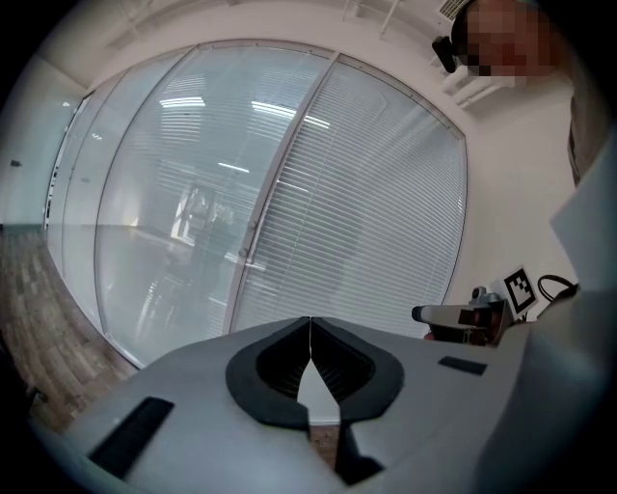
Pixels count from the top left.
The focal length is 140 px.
d_depth(the blinds seen at 375,233, point 288,136): 10.5 centimeters.
d_depth(point 424,239, point 183,261): 14.2 centimeters.
point 356,259 range from camera: 59.9 centimeters.
point 286,298 distance from lens: 57.5 centimeters.
point 366,296 distance to camera: 61.7 centimeters.
estimated depth of point 382,123: 56.5 centimeters.
the blinds seen at 375,233 ↔ point 183,261 distance: 82.5 centimeters.
